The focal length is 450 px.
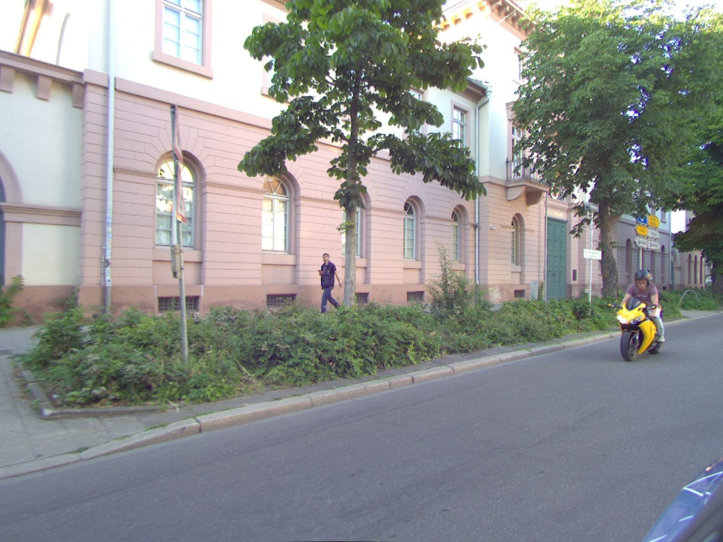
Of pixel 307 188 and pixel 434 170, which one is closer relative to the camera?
pixel 434 170

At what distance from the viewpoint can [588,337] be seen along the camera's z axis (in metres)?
11.3

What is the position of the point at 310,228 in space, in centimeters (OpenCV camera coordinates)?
(-160, -128, 1395)

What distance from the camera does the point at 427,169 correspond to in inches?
302

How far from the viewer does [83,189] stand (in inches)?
385

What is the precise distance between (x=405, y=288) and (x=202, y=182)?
832 cm

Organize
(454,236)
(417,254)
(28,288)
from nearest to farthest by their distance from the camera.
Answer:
1. (28,288)
2. (417,254)
3. (454,236)

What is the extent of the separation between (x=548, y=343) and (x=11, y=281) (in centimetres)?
1153

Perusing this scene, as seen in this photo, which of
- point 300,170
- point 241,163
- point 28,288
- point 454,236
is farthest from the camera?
point 454,236

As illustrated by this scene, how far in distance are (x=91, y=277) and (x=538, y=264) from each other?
20.1 meters

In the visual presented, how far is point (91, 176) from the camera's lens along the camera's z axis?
9.74 metres

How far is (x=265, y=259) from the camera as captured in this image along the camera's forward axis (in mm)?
13040

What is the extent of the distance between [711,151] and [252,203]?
32292mm

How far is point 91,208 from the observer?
9.74 metres

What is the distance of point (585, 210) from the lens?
15.5 m

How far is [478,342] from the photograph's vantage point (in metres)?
8.98

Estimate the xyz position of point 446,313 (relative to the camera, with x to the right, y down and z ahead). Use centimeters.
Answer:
(216, 104, 1164)

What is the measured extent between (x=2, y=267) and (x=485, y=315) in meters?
11.0

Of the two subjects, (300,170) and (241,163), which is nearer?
(241,163)

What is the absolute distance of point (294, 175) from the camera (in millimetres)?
13583

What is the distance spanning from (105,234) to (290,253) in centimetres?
535

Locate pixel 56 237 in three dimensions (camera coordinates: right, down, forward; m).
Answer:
(-6.78, -0.72, 9.63)

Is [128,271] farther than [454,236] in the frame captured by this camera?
No
